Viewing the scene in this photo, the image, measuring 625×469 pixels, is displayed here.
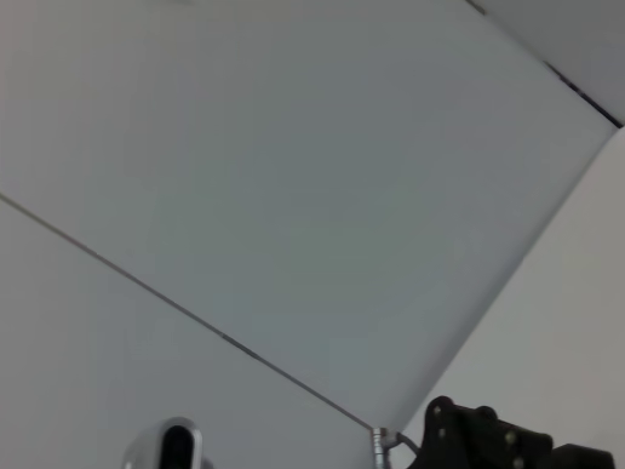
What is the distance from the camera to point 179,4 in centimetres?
63.3

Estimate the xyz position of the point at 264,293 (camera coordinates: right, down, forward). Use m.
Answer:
(-0.045, 0.056, 0.687)

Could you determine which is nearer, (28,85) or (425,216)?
(28,85)

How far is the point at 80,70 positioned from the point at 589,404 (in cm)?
48.6

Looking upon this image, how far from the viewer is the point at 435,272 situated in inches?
28.41

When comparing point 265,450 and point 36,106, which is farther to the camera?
point 265,450

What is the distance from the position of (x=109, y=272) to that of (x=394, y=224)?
26.8 cm

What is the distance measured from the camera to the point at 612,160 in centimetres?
72.5

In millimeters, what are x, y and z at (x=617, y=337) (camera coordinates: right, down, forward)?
(230, 78, 564)

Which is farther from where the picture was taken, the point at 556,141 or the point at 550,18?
the point at 556,141

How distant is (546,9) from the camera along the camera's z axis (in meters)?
0.611

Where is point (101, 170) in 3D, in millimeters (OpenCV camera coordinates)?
(-184, -56, 639)

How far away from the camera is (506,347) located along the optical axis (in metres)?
0.684

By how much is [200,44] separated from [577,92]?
0.361 m

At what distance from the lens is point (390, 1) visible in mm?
670

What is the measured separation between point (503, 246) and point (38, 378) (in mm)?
455

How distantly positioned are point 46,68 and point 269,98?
0.190 metres

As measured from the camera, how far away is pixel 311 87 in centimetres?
66.7

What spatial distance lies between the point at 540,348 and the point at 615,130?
0.241 meters

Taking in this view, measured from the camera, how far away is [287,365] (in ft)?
2.302

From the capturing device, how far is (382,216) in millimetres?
701
